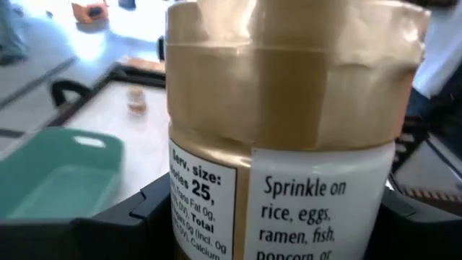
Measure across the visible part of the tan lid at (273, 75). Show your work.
True span ≈ 5.5 cm
Edges: (168, 75), (407, 75)
Apparent span = 407 − 168 = 239 px
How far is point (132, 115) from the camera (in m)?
0.561
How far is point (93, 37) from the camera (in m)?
3.104
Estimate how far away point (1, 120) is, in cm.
166.4
